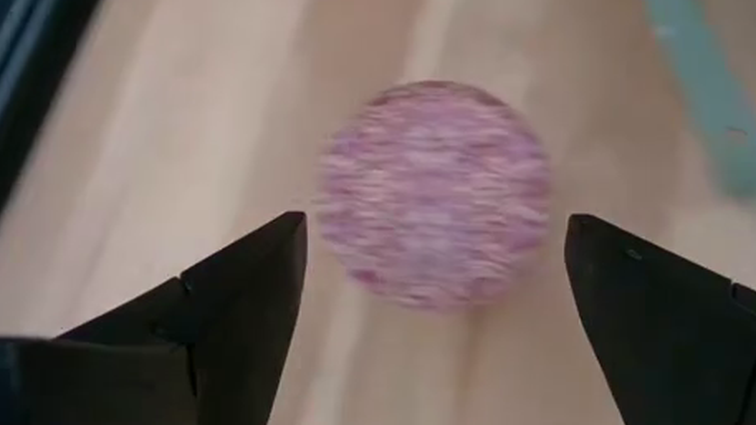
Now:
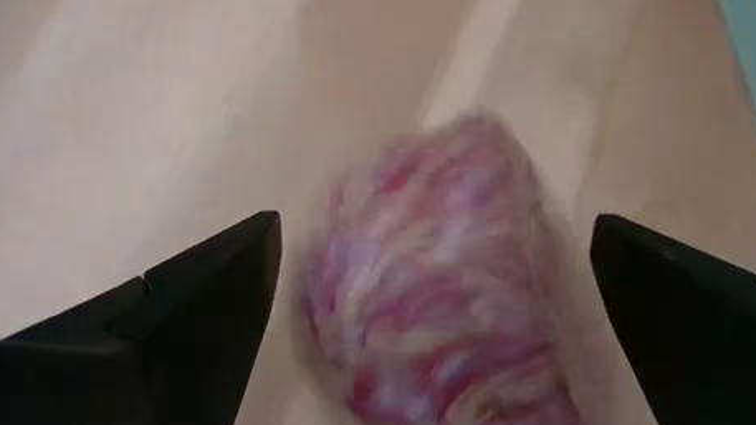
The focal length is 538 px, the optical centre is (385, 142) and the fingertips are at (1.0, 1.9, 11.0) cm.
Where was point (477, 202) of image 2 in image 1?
[445, 161]
